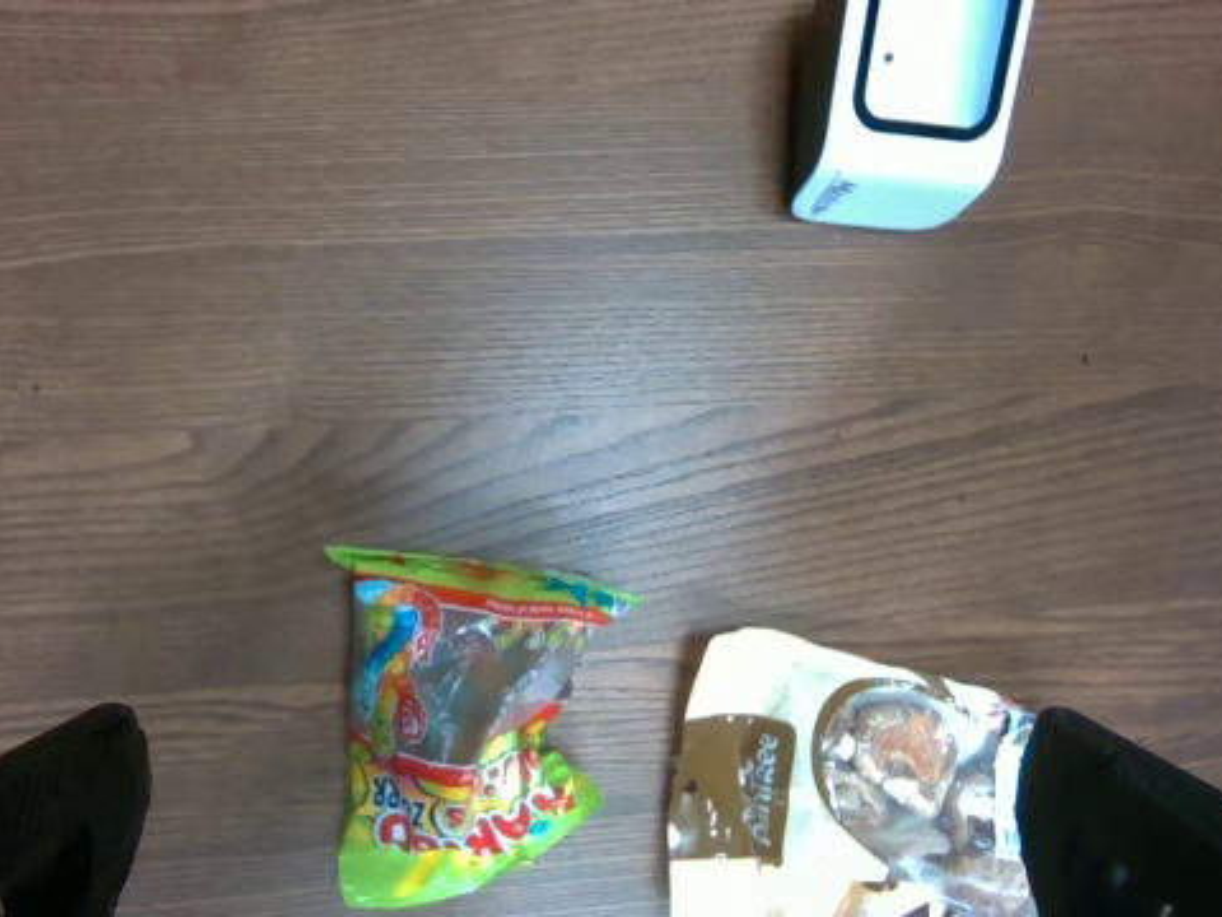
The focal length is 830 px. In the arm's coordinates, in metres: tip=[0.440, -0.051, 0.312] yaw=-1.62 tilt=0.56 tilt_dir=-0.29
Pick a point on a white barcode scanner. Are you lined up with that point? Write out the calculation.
White barcode scanner: at (910, 62)
Spot straight below the gripper: (476, 585)
Error right in the image: about 0.191 m
Error up in the image: about 0.240 m
Image right, in the arm's axes = (cos(yaw), sin(yaw)) = (cos(-1.62), sin(-1.62)) = (-0.049, -0.999)
Image up, in the arm's axes = (-sin(yaw), cos(yaw)) = (0.999, -0.049)
Move = error right * image right + error up * image up = 0.191 * (-0.049, -0.999) + 0.240 * (0.999, -0.049) = (0.230, -0.203) m
Target = tip + move = (0.440, -0.051) + (0.230, -0.203) = (0.670, -0.254) m
Length of the move = sqrt(0.230^2 + (-0.203)^2) = 0.307 m
Lined up (within 0.02 m)? 0.307 >= 0.02, so no
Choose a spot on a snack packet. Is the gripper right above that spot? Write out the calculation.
Snack packet: at (474, 627)
Spot straight below the gripper: (476, 585)
Error right in the image: about -0.001 m
Error up in the image: about -0.018 m
Image right, in the arm's axes = (cos(yaw), sin(yaw)) = (cos(-1.62), sin(-1.62)) = (-0.049, -0.999)
Image up, in the arm's axes = (-sin(yaw), cos(yaw)) = (0.999, -0.049)
Move = error right * image right + error up * image up = -0.001 * (-0.049, -0.999) + (-0.018) * (0.999, -0.049) = (-0.018, 0.002) m
Target = tip + move = (0.440, -0.051) + (-0.018, 0.002) = (0.422, -0.049) m
Length of the move = sqrt((-0.018)^2 + 0.002^2) = 0.018 m
Lined up (within 0.02 m)? 0.018 < 0.02, so yes
